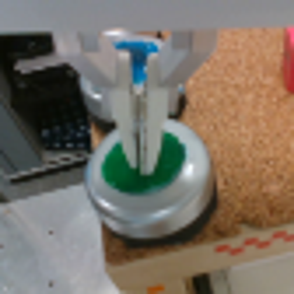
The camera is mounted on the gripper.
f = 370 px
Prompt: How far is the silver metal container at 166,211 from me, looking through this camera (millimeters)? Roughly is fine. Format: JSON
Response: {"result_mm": 175}

